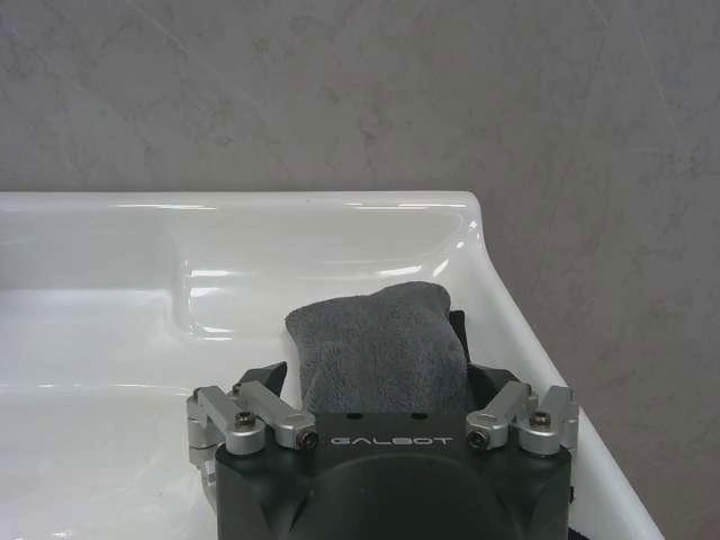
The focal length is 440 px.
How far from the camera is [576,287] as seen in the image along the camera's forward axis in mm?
392

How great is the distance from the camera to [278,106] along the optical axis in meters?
0.288

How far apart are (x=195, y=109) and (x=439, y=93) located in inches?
6.36

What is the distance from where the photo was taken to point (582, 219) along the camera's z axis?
1.162 feet

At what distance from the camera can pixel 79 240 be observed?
11.46 inches

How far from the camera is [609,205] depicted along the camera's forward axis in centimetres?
34.9

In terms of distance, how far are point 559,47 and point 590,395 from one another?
1.162ft

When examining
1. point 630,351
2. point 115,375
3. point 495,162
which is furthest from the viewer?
point 630,351

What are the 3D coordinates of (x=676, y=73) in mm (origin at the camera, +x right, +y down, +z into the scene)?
(221, -137, 298)

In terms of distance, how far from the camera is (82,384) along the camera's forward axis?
255 mm

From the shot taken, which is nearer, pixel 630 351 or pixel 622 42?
pixel 622 42

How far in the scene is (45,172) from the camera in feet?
0.974

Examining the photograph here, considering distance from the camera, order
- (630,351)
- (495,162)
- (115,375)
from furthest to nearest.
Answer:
(630,351) > (495,162) > (115,375)

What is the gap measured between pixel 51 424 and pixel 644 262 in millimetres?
456

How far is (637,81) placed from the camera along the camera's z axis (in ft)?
0.982

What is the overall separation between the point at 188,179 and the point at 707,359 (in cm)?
53.0

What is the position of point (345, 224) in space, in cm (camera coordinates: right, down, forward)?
(-0.6, -3.4, 30.7)

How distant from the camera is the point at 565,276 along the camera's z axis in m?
0.383

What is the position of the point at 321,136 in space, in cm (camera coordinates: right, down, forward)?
(-2.3, -9.3, 30.0)

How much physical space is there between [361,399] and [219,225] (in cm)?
16.9

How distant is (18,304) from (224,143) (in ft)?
0.579

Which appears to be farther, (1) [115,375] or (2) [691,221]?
(2) [691,221]
